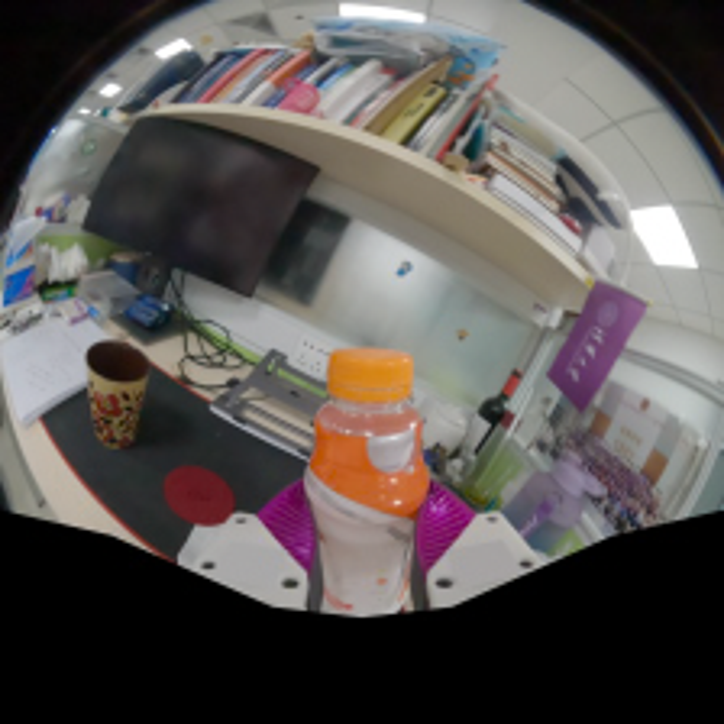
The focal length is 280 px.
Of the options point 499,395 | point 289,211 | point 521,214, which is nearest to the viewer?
point 521,214

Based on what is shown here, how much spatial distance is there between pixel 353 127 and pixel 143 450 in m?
0.568

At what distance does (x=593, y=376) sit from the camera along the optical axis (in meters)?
0.309

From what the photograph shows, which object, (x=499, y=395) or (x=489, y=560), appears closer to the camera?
(x=489, y=560)

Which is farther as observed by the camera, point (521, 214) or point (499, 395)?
point (499, 395)

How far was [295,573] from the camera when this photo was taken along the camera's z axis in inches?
2.42

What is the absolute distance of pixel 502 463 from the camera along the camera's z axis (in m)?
0.466

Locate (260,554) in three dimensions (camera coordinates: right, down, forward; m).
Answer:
(-0.033, 0.061, 0.068)

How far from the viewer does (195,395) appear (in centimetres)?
41.6

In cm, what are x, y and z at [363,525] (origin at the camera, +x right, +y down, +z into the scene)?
(0.0, 6.4, 9.6)

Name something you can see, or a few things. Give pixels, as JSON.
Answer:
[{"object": "cup", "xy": [121, 392]}, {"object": "table", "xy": [130, 486]}]

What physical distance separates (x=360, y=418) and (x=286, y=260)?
1.992 feet

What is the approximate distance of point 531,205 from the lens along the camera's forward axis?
0.323 meters

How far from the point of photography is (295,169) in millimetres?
475

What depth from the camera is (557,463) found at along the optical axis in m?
0.311

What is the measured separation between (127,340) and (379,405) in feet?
1.876

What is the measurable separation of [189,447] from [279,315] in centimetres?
37.6

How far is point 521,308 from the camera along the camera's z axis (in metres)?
0.621
